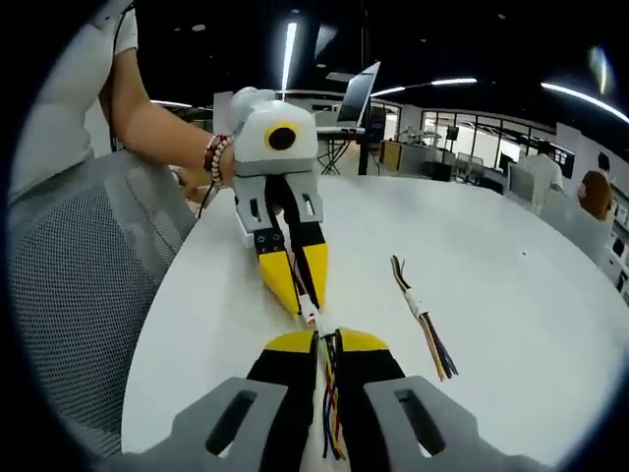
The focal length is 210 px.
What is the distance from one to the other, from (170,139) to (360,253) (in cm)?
31.6

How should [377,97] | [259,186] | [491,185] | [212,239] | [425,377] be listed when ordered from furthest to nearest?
[377,97]
[491,185]
[212,239]
[259,186]
[425,377]

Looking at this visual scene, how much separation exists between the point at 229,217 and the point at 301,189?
204mm

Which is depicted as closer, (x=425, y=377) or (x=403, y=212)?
(x=425, y=377)

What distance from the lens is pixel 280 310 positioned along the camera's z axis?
0.175 m

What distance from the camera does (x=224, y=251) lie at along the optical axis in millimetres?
248

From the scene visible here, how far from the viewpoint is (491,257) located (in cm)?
26.0

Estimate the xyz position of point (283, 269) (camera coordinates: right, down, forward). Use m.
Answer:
(-0.028, 0.022, 0.149)

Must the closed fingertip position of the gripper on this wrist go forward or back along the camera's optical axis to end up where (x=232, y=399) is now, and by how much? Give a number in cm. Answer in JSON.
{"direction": "back", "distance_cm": 8.2}

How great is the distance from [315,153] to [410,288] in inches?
6.43

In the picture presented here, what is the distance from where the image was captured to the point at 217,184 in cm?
22.7

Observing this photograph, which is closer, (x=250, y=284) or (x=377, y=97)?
(x=250, y=284)

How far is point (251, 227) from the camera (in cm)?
16.0

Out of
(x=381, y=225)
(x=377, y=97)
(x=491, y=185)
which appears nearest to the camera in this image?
(x=381, y=225)

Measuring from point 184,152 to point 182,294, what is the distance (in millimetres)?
191

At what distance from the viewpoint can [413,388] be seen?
0.167 ft

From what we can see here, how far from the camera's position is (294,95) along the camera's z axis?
16.774 feet

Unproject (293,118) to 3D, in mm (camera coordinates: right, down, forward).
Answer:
(-23, -98, 147)

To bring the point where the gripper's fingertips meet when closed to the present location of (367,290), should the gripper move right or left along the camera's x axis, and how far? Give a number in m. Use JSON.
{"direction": "right", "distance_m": 0.034}

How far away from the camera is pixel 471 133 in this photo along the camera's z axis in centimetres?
412.3

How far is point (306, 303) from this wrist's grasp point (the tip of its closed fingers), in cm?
3.2

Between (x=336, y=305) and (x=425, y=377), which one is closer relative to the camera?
(x=425, y=377)

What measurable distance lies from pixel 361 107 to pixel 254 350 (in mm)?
655

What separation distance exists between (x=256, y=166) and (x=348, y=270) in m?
0.145

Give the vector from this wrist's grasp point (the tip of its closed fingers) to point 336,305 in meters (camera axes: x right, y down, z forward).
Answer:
(0.002, 0.005, 0.056)

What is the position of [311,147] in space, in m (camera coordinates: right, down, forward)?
(-0.010, -0.083, 0.176)

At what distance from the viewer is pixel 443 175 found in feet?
13.169
